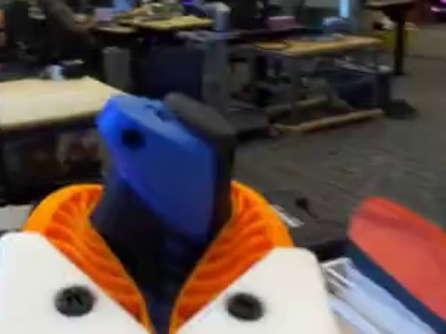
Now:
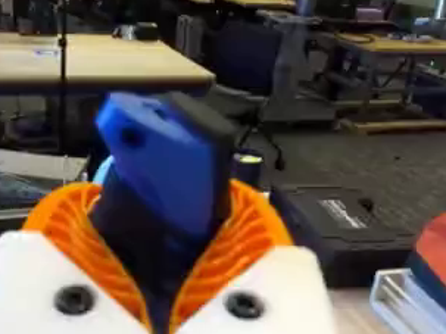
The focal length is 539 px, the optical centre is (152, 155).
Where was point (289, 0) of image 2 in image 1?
[205, 19]
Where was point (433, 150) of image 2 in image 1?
[363, 139]
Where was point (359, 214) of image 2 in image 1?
[297, 213]
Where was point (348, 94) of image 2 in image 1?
[277, 100]
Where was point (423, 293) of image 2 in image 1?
[363, 277]
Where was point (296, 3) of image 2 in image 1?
[213, 21]
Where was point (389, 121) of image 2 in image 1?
[319, 119]
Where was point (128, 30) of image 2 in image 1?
[55, 70]
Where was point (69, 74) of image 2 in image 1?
[3, 122]
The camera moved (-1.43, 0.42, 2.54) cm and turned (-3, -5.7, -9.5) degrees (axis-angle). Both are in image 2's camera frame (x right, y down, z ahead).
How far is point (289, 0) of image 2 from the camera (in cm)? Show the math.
In image 1: (205, 19)
Lens distortion: small
Corrected for the turn = (205, 19) rotated by (3, 5.7, 9.5) degrees = (286, 2)
Shift in x = 286 - 289 = -3 px, too small to triangulate
Estimated depth ≈ 488.3 cm
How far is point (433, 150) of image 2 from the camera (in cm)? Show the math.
In image 1: (363, 139)
Lens distortion: small
Corrected for the turn = (363, 139) rotated by (3, 5.7, 9.5) degrees = (430, 151)
Shift in x = 430 - 433 = -3 px, too small to triangulate
Estimated depth ≈ 413.9 cm
